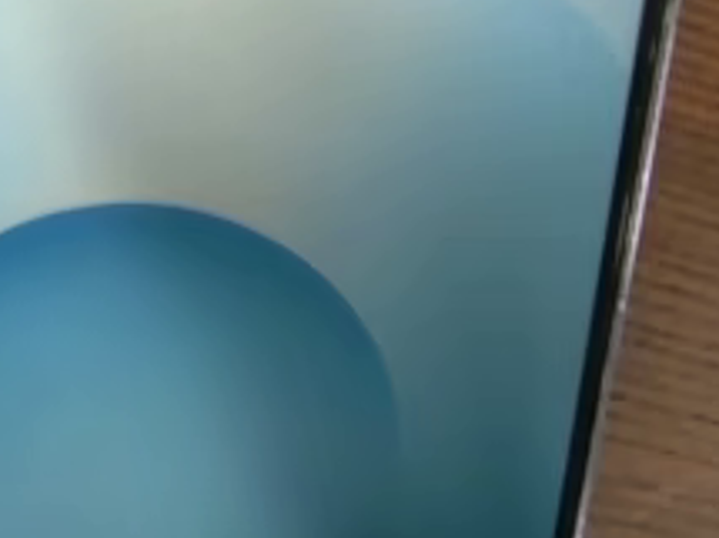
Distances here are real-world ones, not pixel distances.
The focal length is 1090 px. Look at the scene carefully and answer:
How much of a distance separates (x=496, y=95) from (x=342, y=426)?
2.6 cm

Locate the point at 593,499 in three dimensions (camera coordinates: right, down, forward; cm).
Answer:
(3.3, 3.4, 16.7)

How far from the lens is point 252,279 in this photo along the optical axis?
3.09 inches

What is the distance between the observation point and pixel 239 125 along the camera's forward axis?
75mm

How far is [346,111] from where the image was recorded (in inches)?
3.01

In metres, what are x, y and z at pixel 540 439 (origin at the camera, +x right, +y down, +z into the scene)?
(0.013, 0.013, 0.086)

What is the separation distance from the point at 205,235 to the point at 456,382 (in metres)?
0.022

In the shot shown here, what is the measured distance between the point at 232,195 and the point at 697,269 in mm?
105

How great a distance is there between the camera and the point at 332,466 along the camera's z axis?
83mm

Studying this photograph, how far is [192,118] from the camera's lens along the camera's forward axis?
0.245ft

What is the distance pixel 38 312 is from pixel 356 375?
24mm

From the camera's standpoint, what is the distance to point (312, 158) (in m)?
0.077

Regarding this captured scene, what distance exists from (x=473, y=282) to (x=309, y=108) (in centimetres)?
1.7

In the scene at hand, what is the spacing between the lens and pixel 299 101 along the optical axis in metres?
0.076

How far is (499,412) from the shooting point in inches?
3.33

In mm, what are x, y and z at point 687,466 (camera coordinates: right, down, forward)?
(46, 29, 170)

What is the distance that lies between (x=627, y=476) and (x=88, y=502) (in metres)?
0.106

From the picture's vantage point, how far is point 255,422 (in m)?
0.081
